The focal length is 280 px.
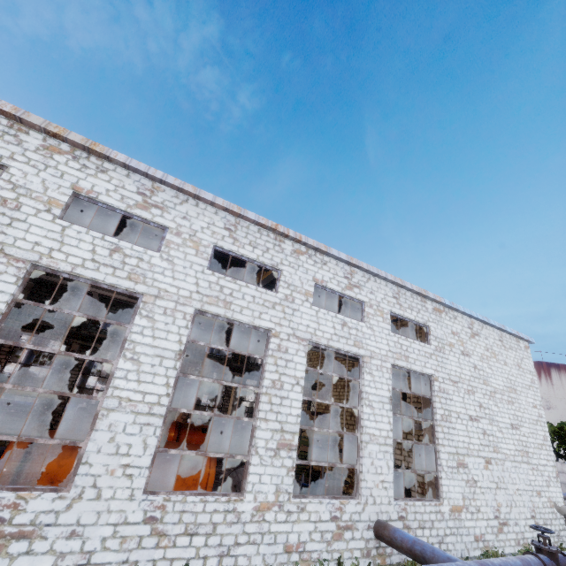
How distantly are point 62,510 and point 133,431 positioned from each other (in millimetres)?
1971

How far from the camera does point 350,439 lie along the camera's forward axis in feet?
55.9

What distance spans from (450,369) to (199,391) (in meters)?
21.1

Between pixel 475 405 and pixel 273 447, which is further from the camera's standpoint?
pixel 475 405

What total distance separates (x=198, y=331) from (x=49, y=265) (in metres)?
20.1

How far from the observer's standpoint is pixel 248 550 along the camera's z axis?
801 centimetres

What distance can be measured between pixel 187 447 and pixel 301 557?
5263 mm

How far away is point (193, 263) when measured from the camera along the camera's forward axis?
32.3 ft

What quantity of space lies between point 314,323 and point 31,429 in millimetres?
10102

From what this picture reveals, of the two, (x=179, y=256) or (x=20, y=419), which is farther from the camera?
(x=20, y=419)

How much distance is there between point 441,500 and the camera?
11.9m

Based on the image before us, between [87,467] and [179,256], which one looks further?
[179,256]

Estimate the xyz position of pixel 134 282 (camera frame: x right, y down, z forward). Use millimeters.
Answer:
(-4584, -14, 8758)

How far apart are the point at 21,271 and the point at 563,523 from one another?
2689cm

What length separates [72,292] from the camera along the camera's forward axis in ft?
76.0

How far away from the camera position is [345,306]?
18891 mm

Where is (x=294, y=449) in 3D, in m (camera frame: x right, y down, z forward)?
(0.40, 5.61, 9.52)

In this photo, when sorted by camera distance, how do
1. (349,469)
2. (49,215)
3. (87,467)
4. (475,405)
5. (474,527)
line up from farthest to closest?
1. (349,469)
2. (475,405)
3. (474,527)
4. (49,215)
5. (87,467)

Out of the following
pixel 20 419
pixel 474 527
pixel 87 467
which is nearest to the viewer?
pixel 87 467

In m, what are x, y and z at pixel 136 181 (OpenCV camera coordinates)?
(-5.06, -3.50, 9.78)

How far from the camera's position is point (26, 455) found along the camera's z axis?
337 inches

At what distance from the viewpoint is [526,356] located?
1891cm

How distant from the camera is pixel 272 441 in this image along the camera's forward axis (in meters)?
9.26
